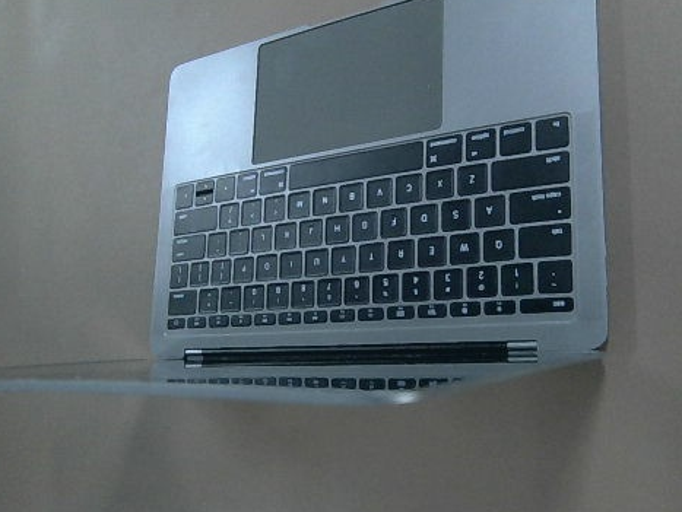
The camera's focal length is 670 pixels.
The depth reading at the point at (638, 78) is 13.0 in.
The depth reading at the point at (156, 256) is 19.2 in.
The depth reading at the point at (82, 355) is 20.5 in.
